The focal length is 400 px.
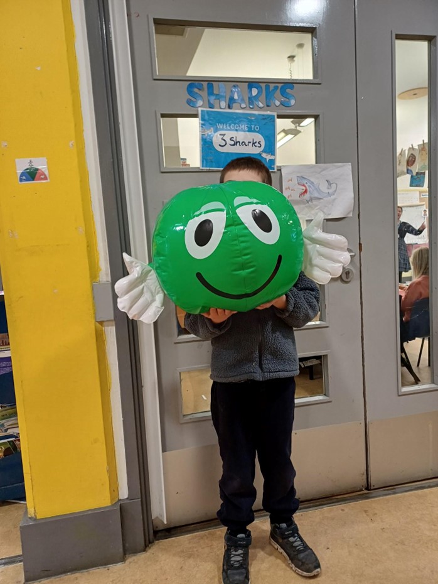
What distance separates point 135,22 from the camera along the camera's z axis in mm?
1300

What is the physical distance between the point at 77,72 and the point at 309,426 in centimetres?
147

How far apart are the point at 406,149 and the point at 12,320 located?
160cm

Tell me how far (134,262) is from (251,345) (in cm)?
44

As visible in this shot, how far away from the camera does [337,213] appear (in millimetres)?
1504

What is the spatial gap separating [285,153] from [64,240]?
849 millimetres

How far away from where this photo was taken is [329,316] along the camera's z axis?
1545 mm

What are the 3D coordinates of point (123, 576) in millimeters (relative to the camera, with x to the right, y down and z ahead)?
(-304, 911, 1272)

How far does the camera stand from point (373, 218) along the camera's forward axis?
155 cm

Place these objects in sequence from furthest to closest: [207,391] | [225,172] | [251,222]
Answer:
[207,391], [225,172], [251,222]

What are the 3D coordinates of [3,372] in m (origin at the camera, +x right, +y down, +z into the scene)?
(-0.90, 0.34, 1.66)

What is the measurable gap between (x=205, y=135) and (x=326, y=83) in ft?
1.64

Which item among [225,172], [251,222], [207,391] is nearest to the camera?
[251,222]

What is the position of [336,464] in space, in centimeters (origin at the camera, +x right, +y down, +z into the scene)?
(47, 69, 160)

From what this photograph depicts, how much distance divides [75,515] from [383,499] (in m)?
1.16

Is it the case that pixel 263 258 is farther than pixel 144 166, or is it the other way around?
pixel 144 166

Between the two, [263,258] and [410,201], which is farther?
[410,201]

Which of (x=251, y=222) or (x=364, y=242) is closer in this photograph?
(x=251, y=222)

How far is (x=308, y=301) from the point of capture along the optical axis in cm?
115

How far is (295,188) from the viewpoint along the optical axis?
4.79 feet

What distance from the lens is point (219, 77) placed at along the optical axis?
1378mm

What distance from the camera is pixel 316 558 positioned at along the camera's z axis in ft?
4.09

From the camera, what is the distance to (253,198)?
0.89 m
